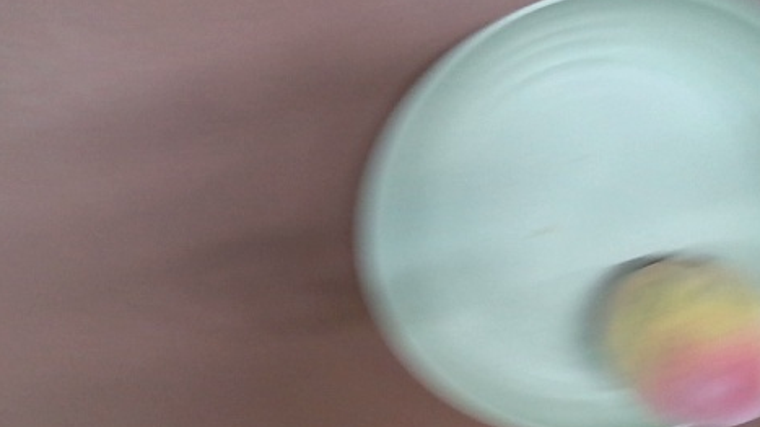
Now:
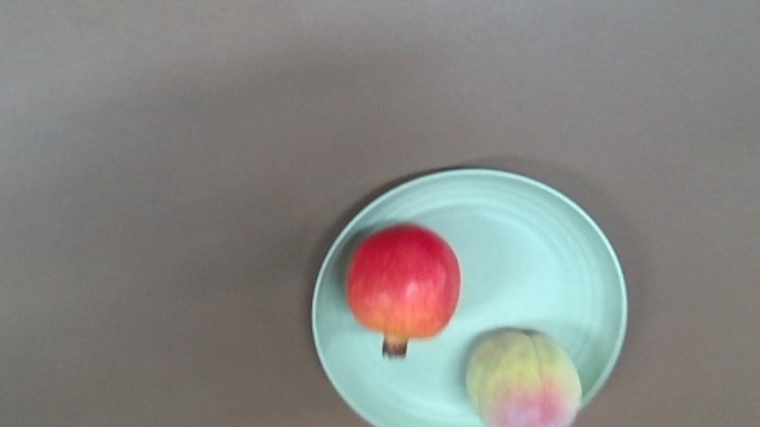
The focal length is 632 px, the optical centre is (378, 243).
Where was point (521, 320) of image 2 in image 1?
[684, 243]
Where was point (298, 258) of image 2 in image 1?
[341, 160]
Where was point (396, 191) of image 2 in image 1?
[489, 35]
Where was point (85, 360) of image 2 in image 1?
[60, 322]
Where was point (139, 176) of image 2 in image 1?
[105, 48]
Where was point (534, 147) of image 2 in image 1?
out of view
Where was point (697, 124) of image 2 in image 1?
out of view
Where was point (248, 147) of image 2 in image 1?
out of view
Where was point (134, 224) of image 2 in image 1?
[105, 121]
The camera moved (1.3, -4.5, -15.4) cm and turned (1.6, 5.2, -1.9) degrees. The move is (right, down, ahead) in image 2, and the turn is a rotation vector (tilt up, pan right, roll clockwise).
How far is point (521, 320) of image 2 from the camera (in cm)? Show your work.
In image 1: (684, 243)
Lens distortion: small
Corrected for the turn = (684, 243) rotated by (-1.6, -5.2, 1.9) degrees = (616, 269)
Parallax in x = 616 - 521 = 95 px
Pixels from centre = 616 - 378 = 238 px
Depth = (focal length * move right - pixels from centre * move ahead) / parallax = (632 * 1.3 - 238 * (-15.4)) / 95 = (821.6 - (-3665.2)) / 95 = 4486.8 / 95 = 47.2 cm
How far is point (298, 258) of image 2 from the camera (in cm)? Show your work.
In image 1: (341, 160)
Lens distortion: small
Corrected for the turn = (341, 160) rotated by (-1.6, -5.2, 1.9) degrees = (286, 175)
Parallax in y = 175 - 258 = -83 px
Pixels from centre = 175 - 243 = -68 px
Depth = (focal length * move down - pixels from centre * move ahead) / parallax = (632 * (-4.5) - (-68) * (-15.4)) / (-83) = (-2844 - 1047.2) / (-83) = -3891.2 / (-83) = 46.9 cm
